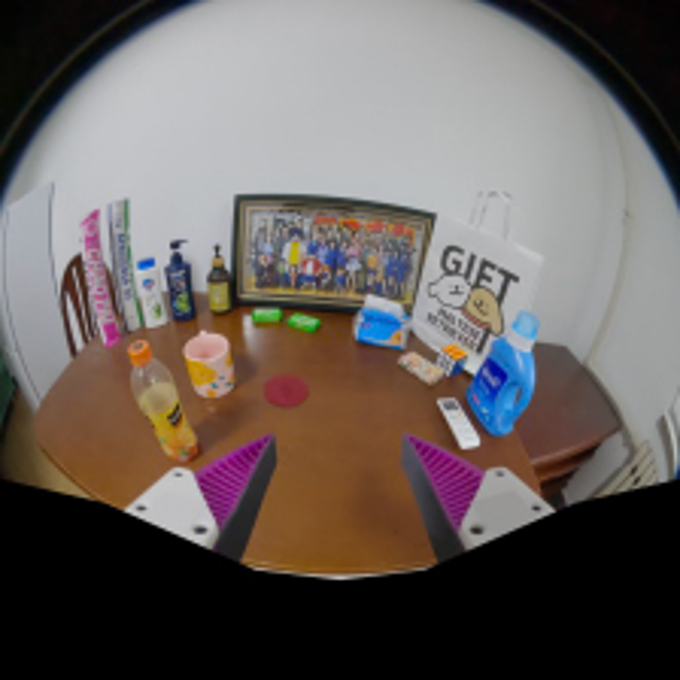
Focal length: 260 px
The round red coaster is it farther from camera than point (402, 286)?
no

Estimate the distance from the camera to the blue bottle located at (505, 371). Give it in centimetres.
43.8 centimetres

how far between point (447, 384) and point (393, 390)
Give it in centimetres.
14.6 centimetres

Point to a dark pump bottle, then give the depth in centimetres.
(180, 280), 63.0 centimetres

Where in the image do you see the round wooden worktop, and how far from the camera (in centimetres)?
(335, 426), 46.7 centimetres

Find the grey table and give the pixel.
There isn't a grey table in this view.

